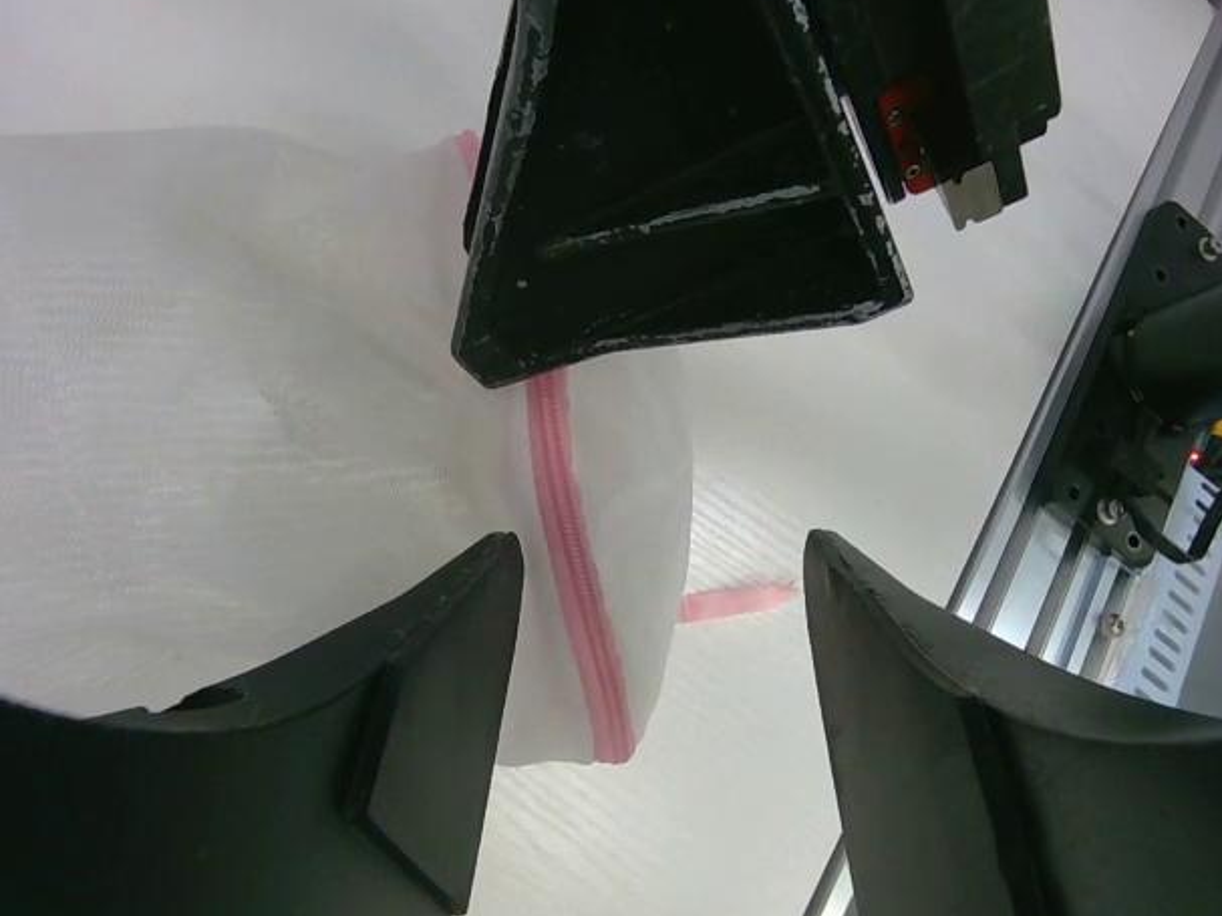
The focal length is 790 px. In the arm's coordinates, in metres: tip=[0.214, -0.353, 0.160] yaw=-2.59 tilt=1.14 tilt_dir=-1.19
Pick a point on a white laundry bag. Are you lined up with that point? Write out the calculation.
White laundry bag: pixel (248, 439)
Going straight down, the gripper lands at: (532, 595)
Gap right in the image ~ -0.097 m
Gap up in the image ~ 0.048 m
Image right, in the arm's axes = (cos(yaw), sin(yaw)) = (cos(-2.59), sin(-2.59)) = (-0.852, -0.524)
Image up, in the arm's axes = (-sin(yaw), cos(yaw)) = (0.524, -0.852)
Move = gap right * image right + gap up * image up = -0.097 * (-0.852, -0.524) + 0.048 * (0.524, -0.852) = (0.108, 0.010) m
Target = tip + move = (0.214, -0.353) + (0.108, 0.010) = (0.322, -0.343) m
Distance to move = sqrt(0.108**2 + 0.010**2) = 0.108 m
Lined up (within 0.02 m)? 0.108 >= 0.02, so no
